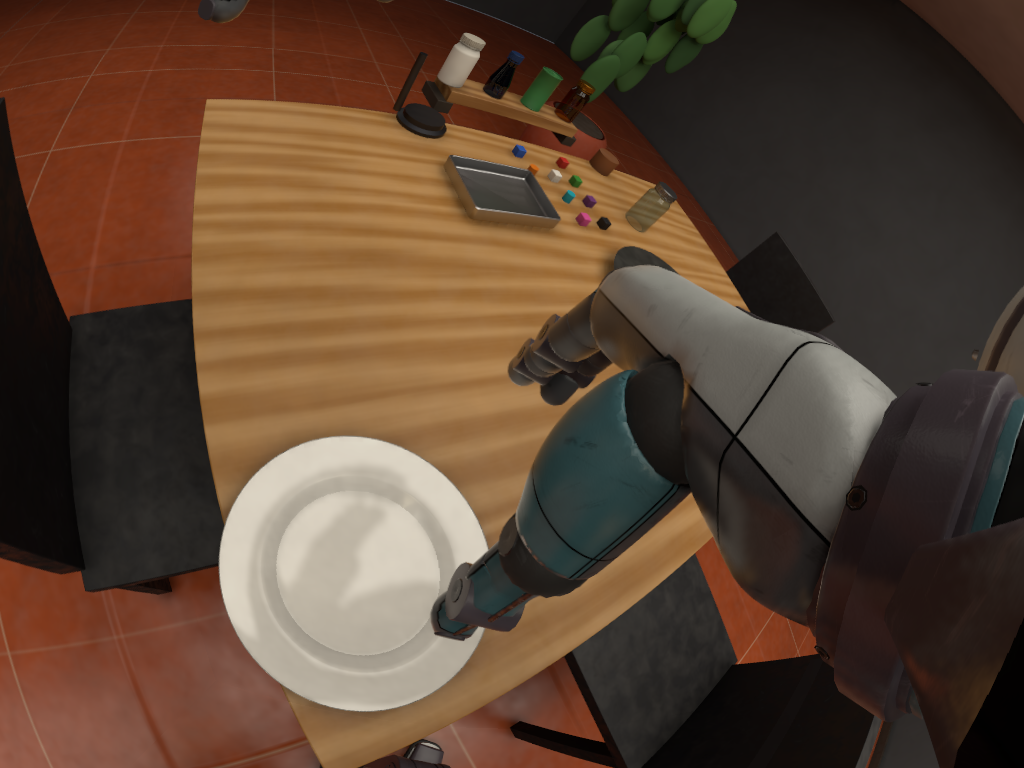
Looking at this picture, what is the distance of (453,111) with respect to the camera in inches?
94.69

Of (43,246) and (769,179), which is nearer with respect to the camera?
(43,246)

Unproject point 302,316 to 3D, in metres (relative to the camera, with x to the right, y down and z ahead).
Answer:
(-0.237, -0.076, 0.454)

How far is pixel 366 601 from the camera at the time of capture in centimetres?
35.0

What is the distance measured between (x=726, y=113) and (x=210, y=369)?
5.118 m

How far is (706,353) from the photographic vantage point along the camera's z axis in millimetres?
88

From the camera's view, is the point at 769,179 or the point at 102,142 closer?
the point at 102,142

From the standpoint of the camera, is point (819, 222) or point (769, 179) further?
point (769, 179)

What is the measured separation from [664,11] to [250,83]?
6.767ft

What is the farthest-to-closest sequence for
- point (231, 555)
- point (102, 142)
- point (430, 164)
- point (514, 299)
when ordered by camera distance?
point (102, 142) > point (430, 164) > point (514, 299) > point (231, 555)

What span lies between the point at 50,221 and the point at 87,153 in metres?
0.405

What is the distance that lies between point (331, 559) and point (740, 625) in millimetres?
2000

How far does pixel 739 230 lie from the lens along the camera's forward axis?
3.931 meters

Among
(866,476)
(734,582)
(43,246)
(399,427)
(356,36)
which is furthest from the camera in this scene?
(356,36)

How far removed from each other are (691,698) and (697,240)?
1.299 metres

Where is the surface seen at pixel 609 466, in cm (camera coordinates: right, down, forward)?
(2.2, 1.9, 9.6)

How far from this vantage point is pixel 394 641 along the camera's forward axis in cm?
34.3

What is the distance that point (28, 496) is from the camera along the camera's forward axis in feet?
0.841

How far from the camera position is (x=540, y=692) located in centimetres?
107.3

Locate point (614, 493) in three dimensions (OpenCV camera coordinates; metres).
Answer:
(0.023, 0.025, 0.097)

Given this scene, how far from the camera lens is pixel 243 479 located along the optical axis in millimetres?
345

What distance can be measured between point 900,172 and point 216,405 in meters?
4.717

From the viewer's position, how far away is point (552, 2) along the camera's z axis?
4551mm
